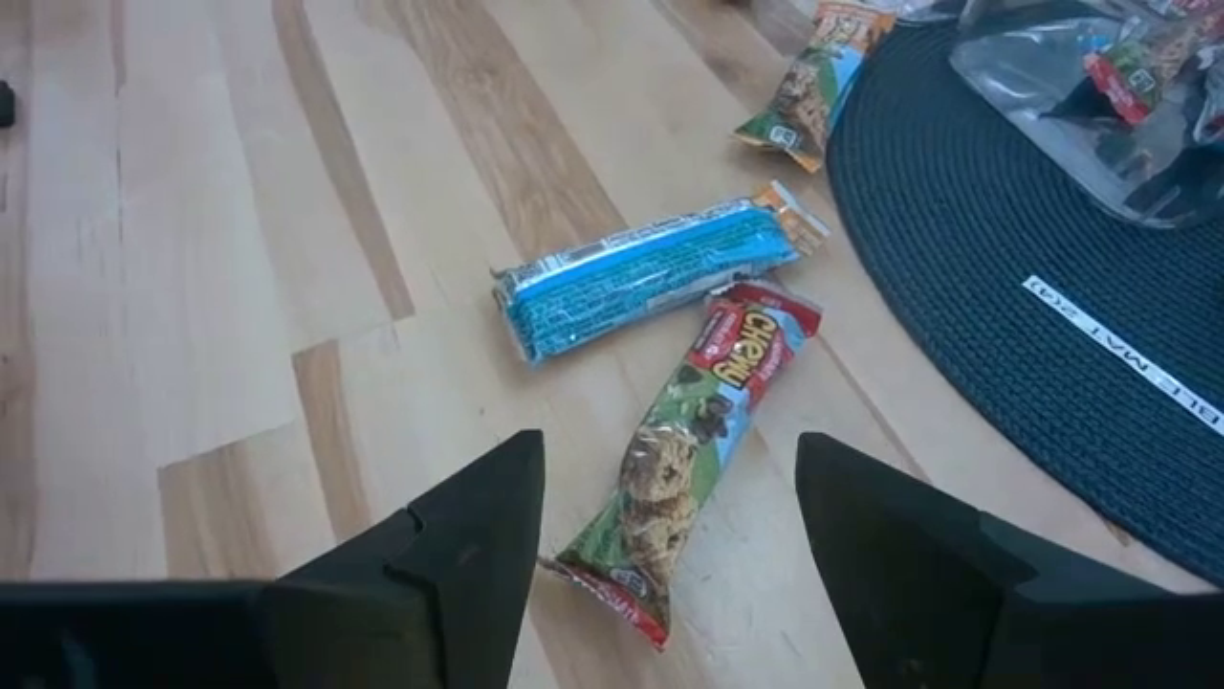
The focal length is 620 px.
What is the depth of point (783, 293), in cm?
21.7
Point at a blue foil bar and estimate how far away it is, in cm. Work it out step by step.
Position in the image: (641, 272)
Edge pixels: (646, 227), (678, 305)
Apparent span = √((678 - 646)² + (305 - 227)²) = 84 px
Actual span ≈ 3.1 cm
Distance from the camera = focal length · actual span / apparent span = 620 · 3.1 / 84 = 22.9 cm
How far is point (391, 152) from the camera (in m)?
0.268
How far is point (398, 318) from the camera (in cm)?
22.2
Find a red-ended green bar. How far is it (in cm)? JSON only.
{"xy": [693, 431], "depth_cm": 18.8}
